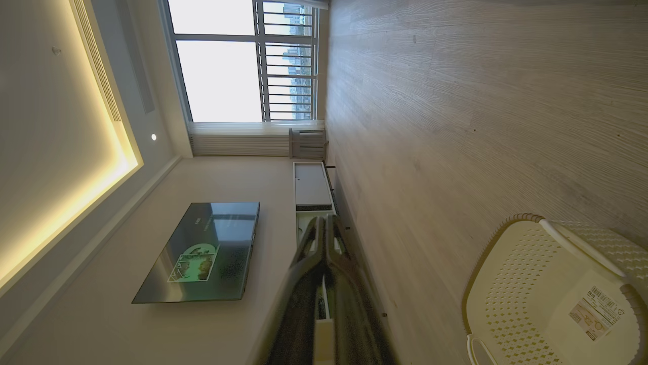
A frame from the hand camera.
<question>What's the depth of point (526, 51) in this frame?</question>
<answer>approx. 0.515 m</answer>
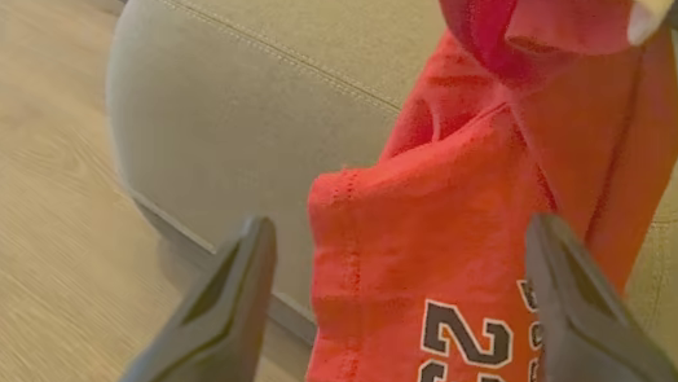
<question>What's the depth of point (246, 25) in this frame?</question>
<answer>approx. 0.546 m</answer>
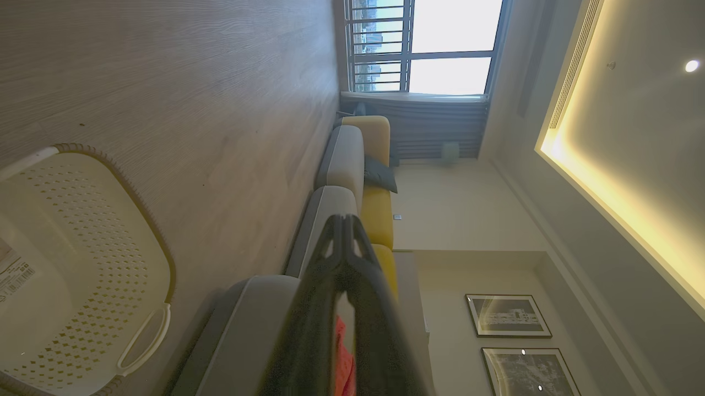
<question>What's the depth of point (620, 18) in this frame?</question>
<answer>approx. 2.522 m</answer>
